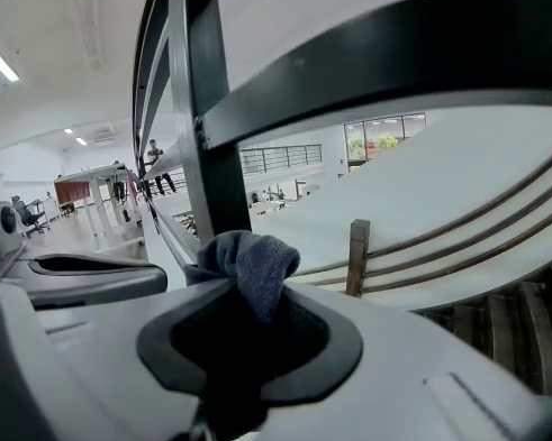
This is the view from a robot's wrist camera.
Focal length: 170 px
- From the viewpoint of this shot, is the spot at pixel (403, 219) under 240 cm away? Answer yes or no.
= yes
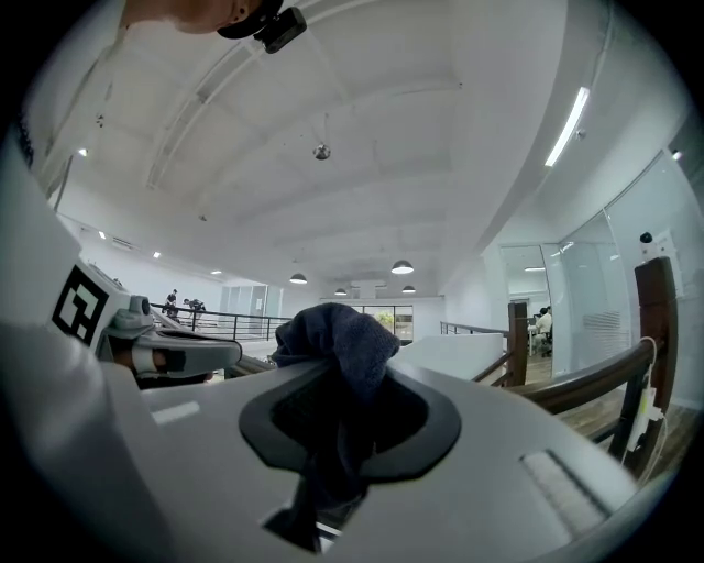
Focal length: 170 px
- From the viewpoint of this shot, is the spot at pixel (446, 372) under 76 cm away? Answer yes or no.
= no
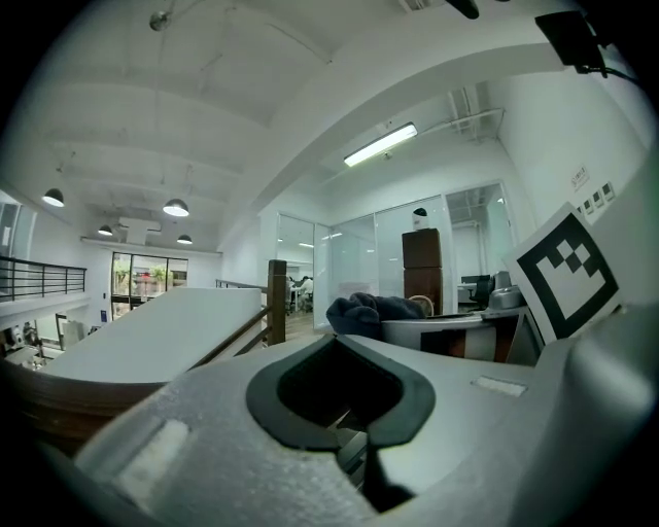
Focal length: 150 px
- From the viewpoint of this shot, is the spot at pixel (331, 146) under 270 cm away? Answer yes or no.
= yes
